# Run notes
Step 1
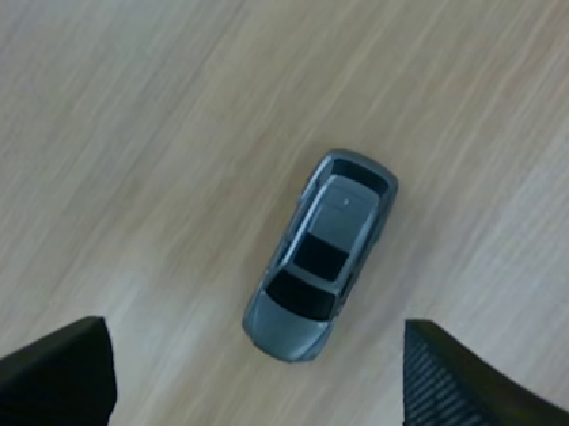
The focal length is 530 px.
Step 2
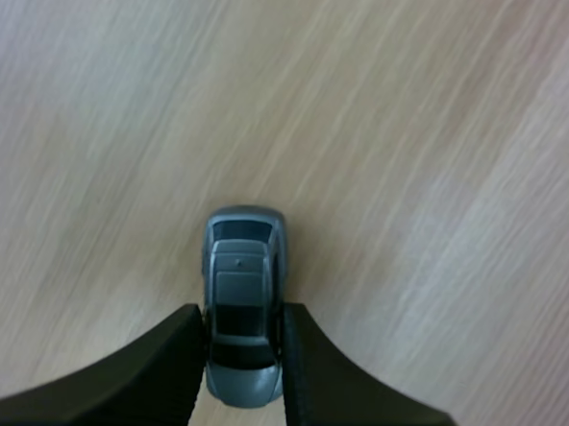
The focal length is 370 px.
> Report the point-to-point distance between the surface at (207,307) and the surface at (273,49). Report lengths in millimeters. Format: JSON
{"result_mm": 84}
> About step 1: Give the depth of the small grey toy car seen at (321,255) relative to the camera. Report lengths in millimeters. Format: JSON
{"result_mm": 152}
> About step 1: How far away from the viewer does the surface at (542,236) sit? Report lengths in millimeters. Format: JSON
{"result_mm": 171}
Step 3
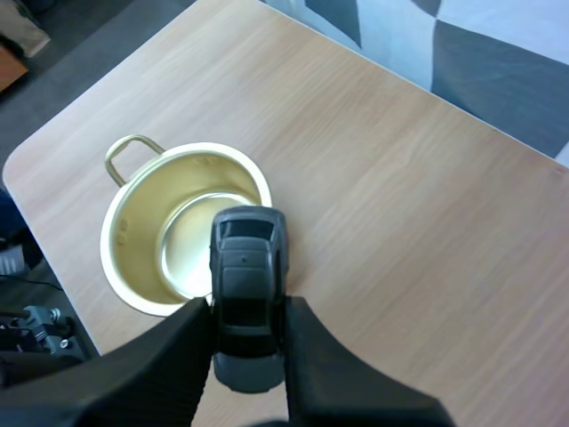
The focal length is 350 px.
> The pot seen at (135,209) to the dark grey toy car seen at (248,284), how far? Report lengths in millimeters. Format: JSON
{"result_mm": 287}
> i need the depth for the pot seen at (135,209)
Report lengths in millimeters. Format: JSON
{"result_mm": 351}
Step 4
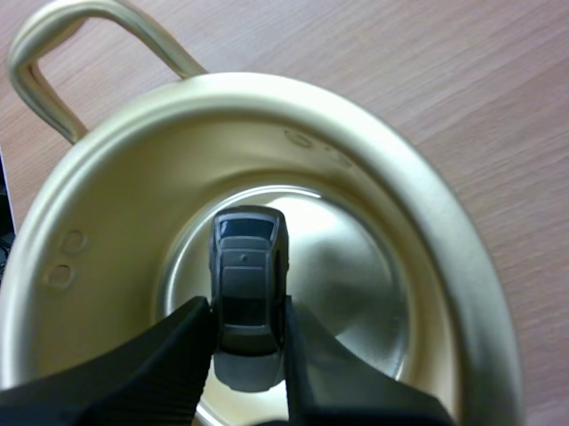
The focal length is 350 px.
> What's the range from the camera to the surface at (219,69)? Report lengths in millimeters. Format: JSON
{"result_mm": 189}
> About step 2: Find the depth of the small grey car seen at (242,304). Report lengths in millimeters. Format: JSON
{"result_mm": 104}
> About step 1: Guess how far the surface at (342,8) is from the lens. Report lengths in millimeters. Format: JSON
{"result_mm": 163}
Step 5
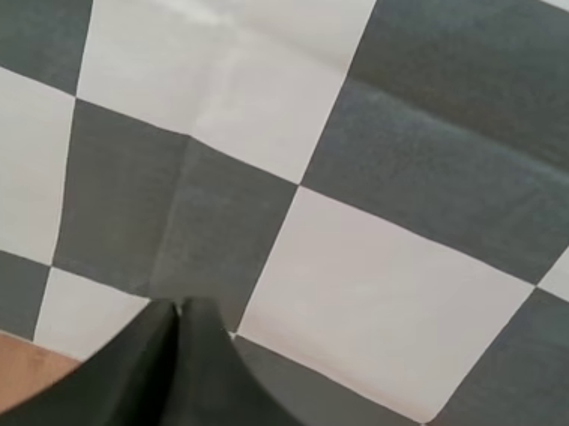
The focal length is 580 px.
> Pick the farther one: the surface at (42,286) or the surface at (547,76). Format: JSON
{"result": "surface at (42,286)"}
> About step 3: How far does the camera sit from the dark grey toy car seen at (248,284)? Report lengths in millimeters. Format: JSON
{"result_mm": 104}
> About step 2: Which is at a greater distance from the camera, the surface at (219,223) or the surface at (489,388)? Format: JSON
{"result": "surface at (489,388)"}
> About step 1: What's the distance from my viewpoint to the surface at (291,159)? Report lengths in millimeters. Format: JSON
{"result_mm": 169}
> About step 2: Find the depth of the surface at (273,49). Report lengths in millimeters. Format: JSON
{"result_mm": 121}
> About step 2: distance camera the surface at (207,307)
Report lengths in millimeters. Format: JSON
{"result_mm": 107}
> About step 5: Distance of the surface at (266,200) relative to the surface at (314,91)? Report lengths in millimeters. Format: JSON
{"result_mm": 85}
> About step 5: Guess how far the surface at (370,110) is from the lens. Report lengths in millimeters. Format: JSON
{"result_mm": 333}
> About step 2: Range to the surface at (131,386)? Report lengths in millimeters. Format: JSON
{"result_mm": 67}
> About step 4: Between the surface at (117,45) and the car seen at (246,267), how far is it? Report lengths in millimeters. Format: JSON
{"result_mm": 195}
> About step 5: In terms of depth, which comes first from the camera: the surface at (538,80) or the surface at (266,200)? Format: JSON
{"result": "surface at (538,80)"}
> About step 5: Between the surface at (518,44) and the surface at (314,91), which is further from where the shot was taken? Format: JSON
{"result": "surface at (314,91)"}
